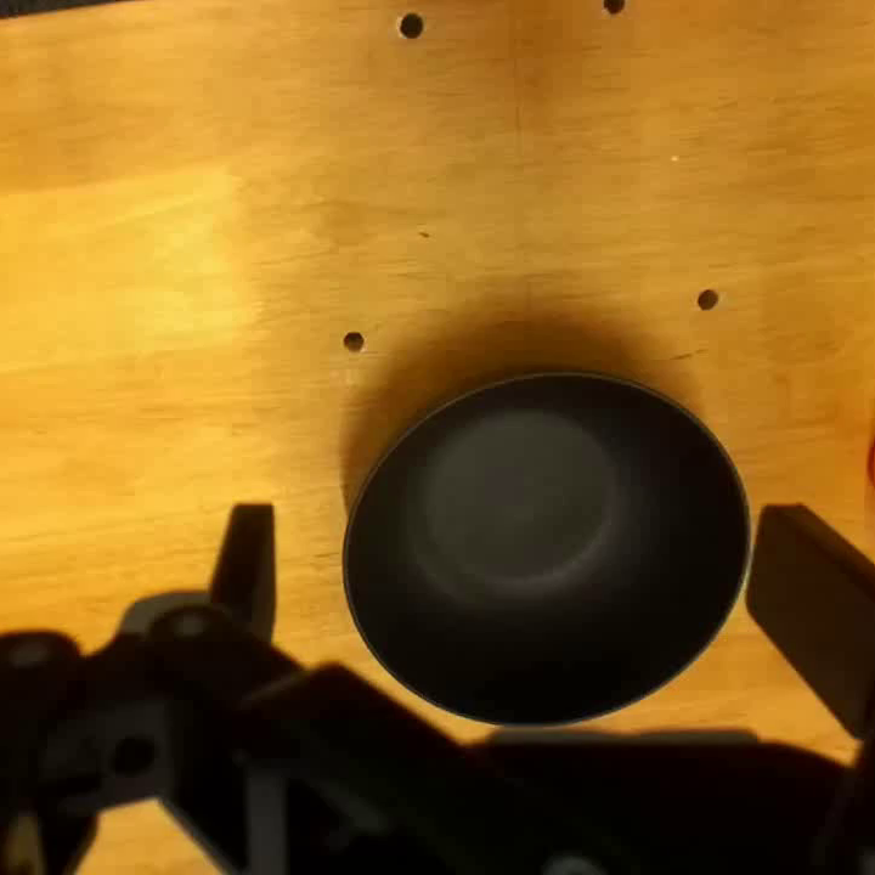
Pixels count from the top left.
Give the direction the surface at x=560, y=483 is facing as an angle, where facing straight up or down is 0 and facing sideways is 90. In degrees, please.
0 deg

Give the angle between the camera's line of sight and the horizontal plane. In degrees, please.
68 deg

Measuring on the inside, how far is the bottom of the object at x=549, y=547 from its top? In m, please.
0.058 metres

